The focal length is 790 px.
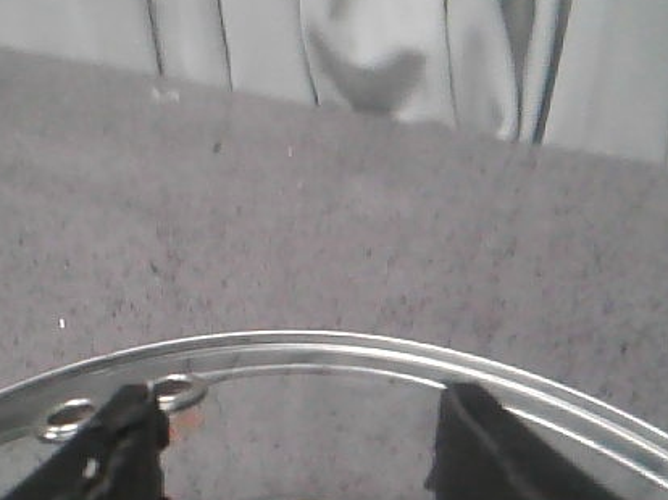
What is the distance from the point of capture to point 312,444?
1.260ft

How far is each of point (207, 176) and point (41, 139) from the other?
0.135 m

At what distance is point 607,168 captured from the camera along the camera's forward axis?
53.6cm

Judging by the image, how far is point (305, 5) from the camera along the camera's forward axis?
55.5 cm

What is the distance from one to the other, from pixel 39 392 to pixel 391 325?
0.762 feet

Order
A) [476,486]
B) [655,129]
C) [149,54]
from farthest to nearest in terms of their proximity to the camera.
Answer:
[149,54] → [655,129] → [476,486]

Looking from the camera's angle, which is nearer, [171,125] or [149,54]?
[171,125]

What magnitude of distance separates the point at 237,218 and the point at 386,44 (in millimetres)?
174

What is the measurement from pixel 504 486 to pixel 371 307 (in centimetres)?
31.7

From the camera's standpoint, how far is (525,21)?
535mm

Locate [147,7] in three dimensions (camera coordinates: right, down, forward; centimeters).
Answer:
(-14.7, -19.1, 62.2)

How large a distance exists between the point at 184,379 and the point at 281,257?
0.247 meters

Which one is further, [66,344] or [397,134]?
[397,134]

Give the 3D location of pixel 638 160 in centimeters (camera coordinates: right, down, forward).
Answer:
(20.3, -6.0, 54.5)

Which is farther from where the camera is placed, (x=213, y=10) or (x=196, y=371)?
(x=213, y=10)

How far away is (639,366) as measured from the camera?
0.384 metres

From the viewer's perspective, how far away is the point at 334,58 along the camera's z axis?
1.873 feet

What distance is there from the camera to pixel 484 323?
405mm

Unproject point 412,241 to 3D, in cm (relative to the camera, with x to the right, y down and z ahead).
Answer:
(4.5, -0.5, 46.3)

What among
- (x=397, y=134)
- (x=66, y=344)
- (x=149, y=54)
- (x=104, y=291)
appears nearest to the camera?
(x=66, y=344)

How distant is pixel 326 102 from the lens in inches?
23.62

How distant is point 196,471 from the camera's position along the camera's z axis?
36.6 centimetres

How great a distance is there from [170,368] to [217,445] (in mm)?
188
